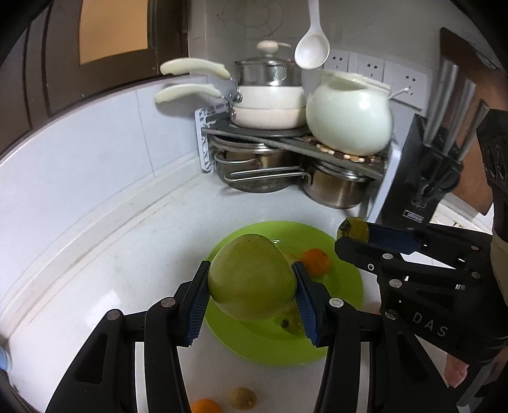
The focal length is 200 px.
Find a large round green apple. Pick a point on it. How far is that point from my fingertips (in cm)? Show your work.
Where the fingertips would meet: at (251, 266), depth ≈ 13.1 cm
Large round green apple: at (251, 278), depth ≈ 8.4 cm
Forward = object depth − fingertip depth = 8.4 − 13.1 = -4.7 cm
Right of the fingertips ≈ 0.0 cm
Down from the fingertips ≈ -0.7 cm
Total distance = √(forward² + right² + down²) = √((-4.7)² + 0.0² + (-0.7)²) = 4.8 cm
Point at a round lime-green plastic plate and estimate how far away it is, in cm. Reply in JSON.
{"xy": [263, 343], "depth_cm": 18.2}
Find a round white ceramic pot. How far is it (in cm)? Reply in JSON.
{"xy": [350, 116], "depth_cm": 22.2}
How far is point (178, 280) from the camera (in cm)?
25.9
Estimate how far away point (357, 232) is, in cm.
13.6
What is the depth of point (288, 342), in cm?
18.3
